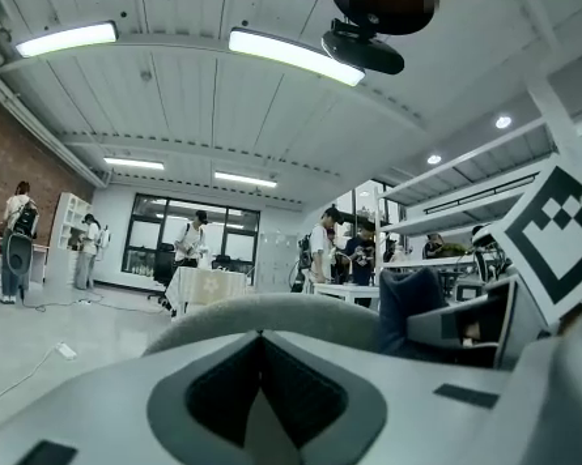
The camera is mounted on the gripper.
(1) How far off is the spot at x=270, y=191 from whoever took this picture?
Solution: Approximately 4.97 metres.
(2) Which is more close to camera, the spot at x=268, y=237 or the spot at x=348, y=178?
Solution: The spot at x=348, y=178 is the nearer one.
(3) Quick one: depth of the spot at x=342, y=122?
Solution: Around 2.58 metres.
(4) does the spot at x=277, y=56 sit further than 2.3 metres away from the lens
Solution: no
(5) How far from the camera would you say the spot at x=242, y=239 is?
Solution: About 4.91 metres.
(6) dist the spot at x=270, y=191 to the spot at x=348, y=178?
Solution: They're about 1.96 metres apart.
